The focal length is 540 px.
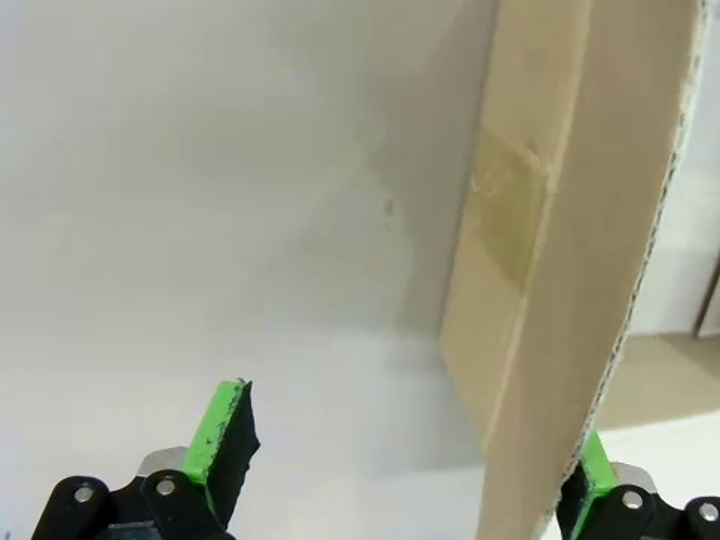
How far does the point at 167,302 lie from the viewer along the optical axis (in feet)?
1.03

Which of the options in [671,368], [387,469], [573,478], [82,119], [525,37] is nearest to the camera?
[573,478]

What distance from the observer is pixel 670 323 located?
37.7 centimetres

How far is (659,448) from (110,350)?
1.168ft

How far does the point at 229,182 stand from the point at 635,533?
0.26m

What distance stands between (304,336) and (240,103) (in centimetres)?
14.9

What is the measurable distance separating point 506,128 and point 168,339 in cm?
23.4

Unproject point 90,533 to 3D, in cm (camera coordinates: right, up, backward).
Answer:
(-5.2, -5.1, -8.6)

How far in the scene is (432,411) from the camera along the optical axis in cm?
38.2

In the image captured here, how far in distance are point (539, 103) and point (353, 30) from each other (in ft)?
0.36

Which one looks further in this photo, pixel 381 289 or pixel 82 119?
pixel 381 289

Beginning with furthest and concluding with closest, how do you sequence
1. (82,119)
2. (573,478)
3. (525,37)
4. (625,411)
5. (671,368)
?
(671,368) > (625,411) > (82,119) > (525,37) > (573,478)

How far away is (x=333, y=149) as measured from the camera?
0.939 ft

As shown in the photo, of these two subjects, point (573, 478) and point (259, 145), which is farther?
point (259, 145)

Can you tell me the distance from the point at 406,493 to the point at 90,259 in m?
0.30

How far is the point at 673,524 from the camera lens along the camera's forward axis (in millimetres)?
90

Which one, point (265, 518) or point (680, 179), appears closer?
point (680, 179)

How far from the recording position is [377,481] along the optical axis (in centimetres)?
40.9

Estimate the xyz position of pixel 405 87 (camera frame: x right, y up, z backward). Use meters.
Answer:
(0.024, 0.097, -0.276)

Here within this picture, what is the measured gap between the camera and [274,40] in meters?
0.26

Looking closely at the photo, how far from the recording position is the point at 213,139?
10.80 inches

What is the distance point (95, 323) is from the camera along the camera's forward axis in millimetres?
313

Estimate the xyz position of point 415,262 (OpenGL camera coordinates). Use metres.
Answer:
(0.034, 0.004, -0.324)
